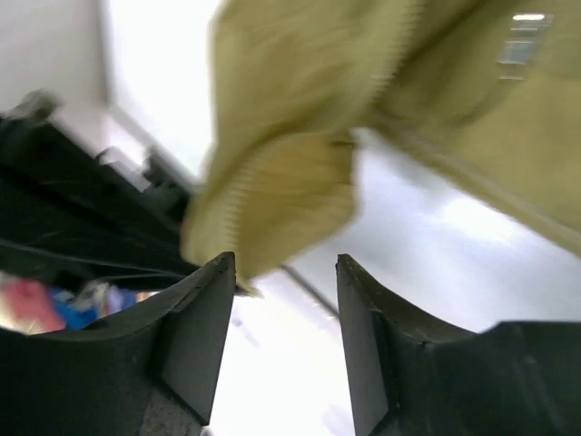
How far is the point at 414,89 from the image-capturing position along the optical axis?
223 millimetres

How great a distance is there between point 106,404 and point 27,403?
1.7 cm

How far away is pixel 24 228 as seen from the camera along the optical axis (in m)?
0.147

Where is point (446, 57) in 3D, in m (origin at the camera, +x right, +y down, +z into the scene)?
(0.085, -0.091, 0.204)

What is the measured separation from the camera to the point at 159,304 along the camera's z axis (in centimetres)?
8.8

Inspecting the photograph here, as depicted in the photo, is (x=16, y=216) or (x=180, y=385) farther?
(x=16, y=216)

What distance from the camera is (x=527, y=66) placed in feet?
0.579

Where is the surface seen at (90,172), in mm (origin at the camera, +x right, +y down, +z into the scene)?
(-99, -20, 167)

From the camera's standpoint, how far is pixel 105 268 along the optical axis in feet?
0.631

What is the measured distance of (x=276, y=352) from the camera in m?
0.419

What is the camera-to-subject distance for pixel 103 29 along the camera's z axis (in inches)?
22.22

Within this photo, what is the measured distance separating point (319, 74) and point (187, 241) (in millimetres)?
108

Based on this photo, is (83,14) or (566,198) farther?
(83,14)

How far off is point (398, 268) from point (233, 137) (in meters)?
0.159

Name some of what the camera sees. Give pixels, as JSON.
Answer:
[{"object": "jacket", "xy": [281, 200]}]

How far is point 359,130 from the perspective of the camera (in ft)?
0.855

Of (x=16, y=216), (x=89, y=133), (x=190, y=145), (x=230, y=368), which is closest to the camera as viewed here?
(x=16, y=216)

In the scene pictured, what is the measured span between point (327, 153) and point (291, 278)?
0.205 metres
